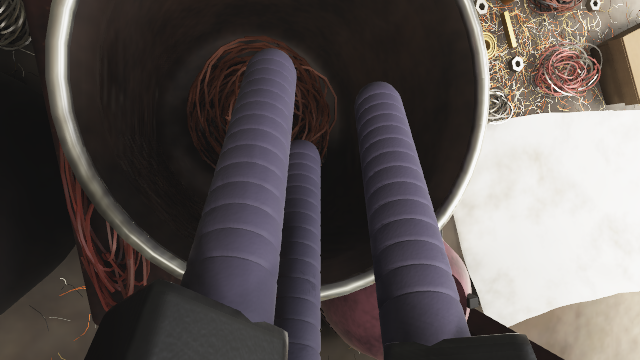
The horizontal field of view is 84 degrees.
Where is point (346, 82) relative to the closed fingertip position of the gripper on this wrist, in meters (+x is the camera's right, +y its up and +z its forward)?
(0.019, 0.035, 0.099)

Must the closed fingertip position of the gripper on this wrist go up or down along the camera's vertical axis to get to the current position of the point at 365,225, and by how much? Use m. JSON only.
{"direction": "down", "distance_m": 0.050}

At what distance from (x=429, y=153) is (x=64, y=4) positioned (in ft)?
0.443

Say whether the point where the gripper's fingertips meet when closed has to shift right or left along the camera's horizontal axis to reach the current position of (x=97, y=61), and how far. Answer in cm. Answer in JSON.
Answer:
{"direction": "left", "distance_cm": 6.7}

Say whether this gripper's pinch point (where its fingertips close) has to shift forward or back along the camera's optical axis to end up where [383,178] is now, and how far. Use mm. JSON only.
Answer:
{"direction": "back", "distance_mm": 46}

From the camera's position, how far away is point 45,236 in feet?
0.850

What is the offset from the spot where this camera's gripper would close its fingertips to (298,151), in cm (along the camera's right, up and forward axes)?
(-0.7, -1.8, 0.1)

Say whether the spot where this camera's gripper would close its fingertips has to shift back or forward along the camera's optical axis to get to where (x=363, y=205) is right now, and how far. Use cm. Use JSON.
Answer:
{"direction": "forward", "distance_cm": 4.1}

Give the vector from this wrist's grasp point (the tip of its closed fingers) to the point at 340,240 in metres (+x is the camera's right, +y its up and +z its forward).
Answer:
(0.010, -0.056, 0.017)

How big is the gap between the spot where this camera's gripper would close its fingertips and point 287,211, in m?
0.046

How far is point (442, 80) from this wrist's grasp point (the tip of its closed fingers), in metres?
0.056

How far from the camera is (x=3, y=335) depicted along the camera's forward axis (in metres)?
0.349

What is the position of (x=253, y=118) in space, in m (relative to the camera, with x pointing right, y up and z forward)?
(-0.016, 0.015, 0.088)

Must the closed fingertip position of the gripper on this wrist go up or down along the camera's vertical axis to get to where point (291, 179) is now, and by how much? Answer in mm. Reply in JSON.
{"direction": "down", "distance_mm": 29}

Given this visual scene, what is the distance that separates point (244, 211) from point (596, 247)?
0.690 m

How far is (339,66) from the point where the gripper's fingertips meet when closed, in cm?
10.7

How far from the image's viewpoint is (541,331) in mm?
551

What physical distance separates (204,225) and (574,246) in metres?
0.654

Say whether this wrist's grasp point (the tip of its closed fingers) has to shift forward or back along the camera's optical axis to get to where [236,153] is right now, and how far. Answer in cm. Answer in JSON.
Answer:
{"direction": "back", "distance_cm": 5.9}

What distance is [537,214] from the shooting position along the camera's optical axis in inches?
21.01
